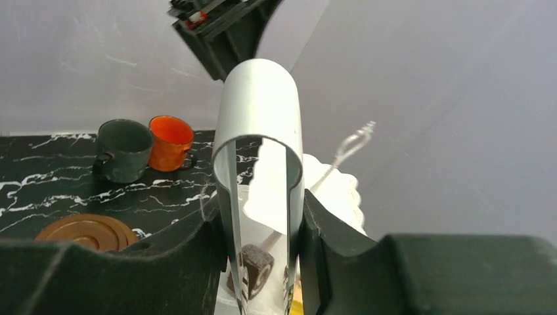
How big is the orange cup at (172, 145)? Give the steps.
True span ≈ 11.4 cm
Endpoints: (172, 117), (172, 170)
Span in the image = 170 − 117 = 53 px
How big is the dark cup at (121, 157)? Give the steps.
True span ≈ 11.6 cm
Endpoints: (116, 182), (129, 120)
Span in the image = √((129 − 116)² + (182 − 120)²) = 63 px
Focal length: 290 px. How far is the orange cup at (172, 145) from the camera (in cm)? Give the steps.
Distance = focal length × true span ÷ span in the image = 290 × 11.4 ÷ 53 = 62.4 cm
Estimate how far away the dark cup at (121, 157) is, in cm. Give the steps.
Distance = focal length × true span ÷ span in the image = 290 × 11.6 ÷ 63 = 53.4 cm
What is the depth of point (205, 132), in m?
0.762
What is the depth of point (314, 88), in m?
0.829
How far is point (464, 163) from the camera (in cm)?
59.2
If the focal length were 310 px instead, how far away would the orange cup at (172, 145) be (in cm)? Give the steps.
Distance = focal length × true span ÷ span in the image = 310 × 11.4 ÷ 53 = 66.7 cm
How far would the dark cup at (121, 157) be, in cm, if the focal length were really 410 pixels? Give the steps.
Distance = focal length × true span ÷ span in the image = 410 × 11.6 ÷ 63 = 75.5 cm
